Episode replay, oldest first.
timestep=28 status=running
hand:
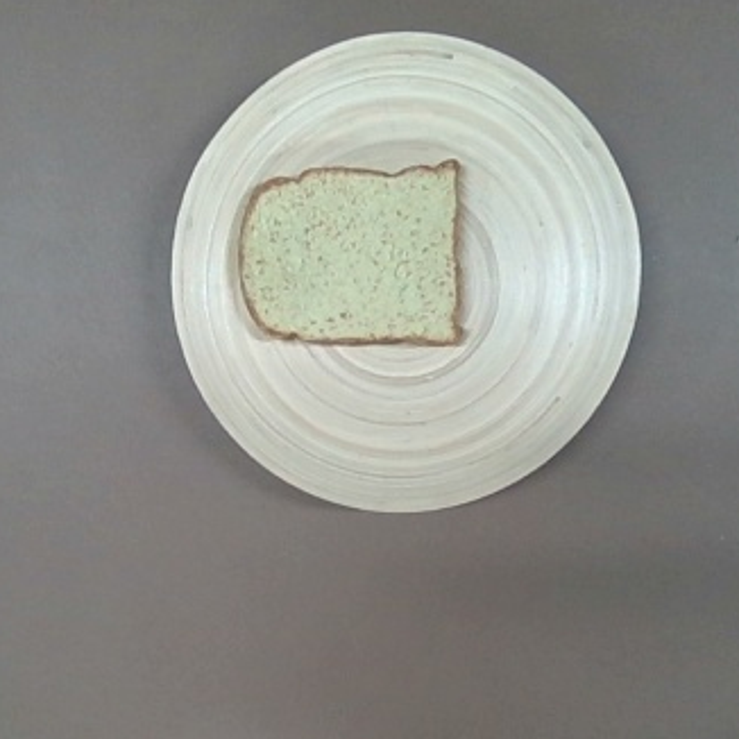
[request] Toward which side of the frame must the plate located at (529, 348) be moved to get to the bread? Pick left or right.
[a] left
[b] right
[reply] a
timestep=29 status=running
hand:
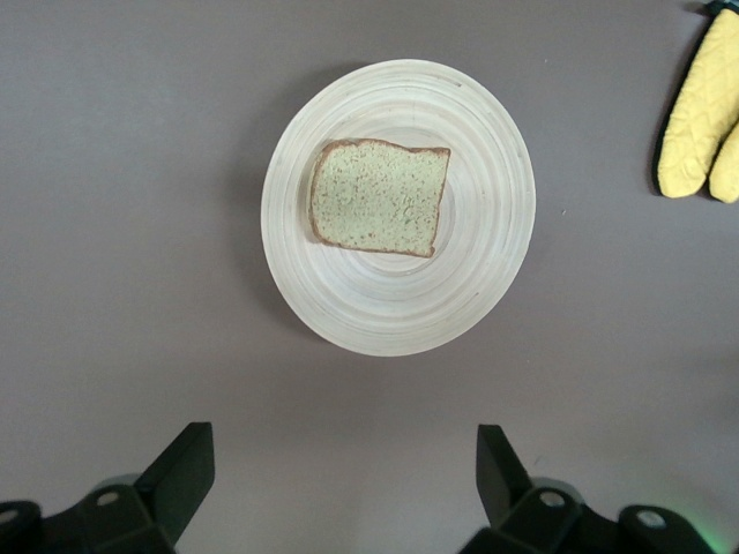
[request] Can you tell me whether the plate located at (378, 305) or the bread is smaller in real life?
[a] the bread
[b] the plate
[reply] a
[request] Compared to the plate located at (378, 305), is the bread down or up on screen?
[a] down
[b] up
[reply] b
